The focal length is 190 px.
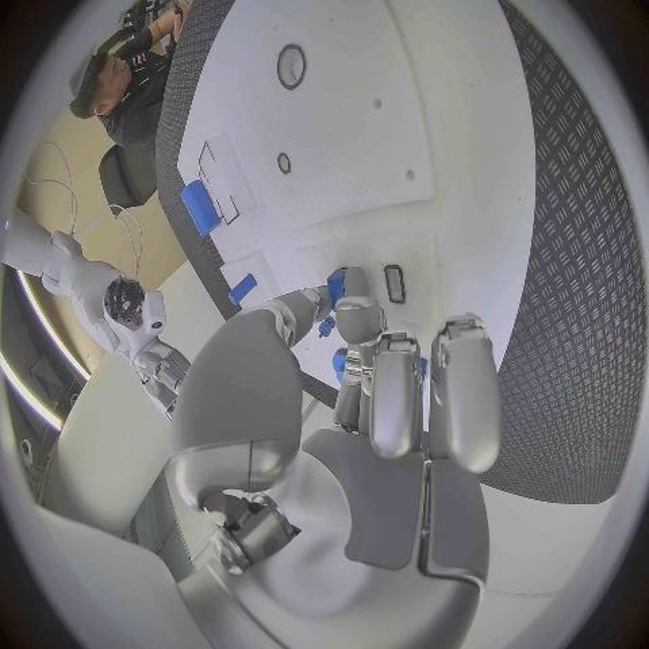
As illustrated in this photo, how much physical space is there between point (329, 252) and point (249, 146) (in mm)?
98

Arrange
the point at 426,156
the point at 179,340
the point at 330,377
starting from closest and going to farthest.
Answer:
the point at 426,156, the point at 330,377, the point at 179,340

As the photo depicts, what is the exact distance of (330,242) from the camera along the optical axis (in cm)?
12.8

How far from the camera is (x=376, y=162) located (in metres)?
0.075

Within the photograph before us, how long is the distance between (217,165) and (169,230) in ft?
4.672

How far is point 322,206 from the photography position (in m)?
0.109

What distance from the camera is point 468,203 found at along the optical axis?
0.205 feet

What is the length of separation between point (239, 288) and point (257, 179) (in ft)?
0.358

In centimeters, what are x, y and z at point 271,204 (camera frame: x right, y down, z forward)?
(-4.8, -8.3, 14.0)

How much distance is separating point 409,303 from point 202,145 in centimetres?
25.3

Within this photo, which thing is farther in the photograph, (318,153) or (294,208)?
(294,208)

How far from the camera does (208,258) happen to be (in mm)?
344

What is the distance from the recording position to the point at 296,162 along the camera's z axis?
0.100 metres

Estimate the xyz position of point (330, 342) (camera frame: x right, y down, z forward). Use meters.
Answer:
(0.004, 0.016, 0.231)

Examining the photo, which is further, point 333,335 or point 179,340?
point 179,340

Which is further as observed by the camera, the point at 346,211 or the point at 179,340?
the point at 179,340

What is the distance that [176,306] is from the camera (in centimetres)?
107.9

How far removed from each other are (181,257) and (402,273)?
1590mm

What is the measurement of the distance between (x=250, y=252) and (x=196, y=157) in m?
0.130

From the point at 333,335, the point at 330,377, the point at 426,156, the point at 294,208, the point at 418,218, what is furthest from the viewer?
the point at 330,377

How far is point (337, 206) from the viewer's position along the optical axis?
0.338 feet

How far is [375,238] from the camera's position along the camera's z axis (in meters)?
0.104

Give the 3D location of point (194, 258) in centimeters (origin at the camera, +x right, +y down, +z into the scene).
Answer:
(-37.4, -15.2, 42.3)
